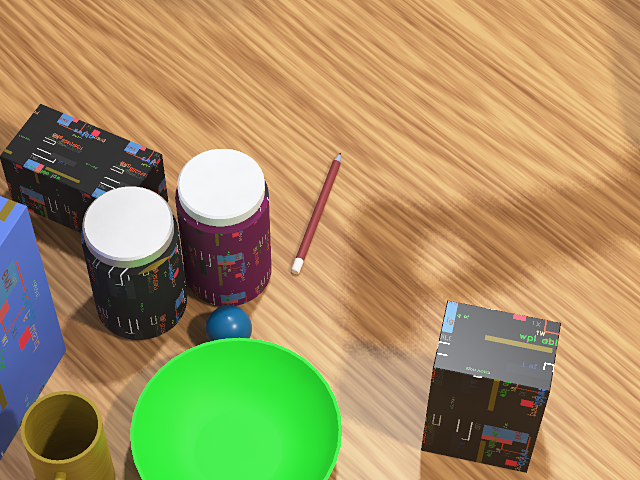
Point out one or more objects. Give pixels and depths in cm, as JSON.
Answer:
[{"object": "pen", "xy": [316, 215], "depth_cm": 144.7}, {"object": "box", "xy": [74, 166], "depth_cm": 139.2}]

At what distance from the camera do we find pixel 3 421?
4.215 feet

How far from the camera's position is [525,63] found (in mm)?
1568

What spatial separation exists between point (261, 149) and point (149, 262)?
265 millimetres

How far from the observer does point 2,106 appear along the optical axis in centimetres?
153.1

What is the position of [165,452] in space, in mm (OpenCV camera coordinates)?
(-135, 186, 1299)

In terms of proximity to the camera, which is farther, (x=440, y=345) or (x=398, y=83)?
(x=398, y=83)

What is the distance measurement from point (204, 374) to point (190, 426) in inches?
1.89

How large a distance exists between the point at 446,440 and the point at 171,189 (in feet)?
1.273

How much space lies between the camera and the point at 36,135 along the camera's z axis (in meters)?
1.412

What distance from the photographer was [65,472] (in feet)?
3.958

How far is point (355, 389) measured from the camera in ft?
4.431

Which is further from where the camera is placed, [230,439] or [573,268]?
[573,268]

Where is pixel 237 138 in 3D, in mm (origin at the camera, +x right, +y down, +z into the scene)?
(-84, -103, 1510)

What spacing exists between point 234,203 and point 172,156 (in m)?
0.231

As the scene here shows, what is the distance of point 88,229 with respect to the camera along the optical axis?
1281mm

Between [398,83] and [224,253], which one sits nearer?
[224,253]

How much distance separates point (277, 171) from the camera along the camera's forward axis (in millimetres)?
1487
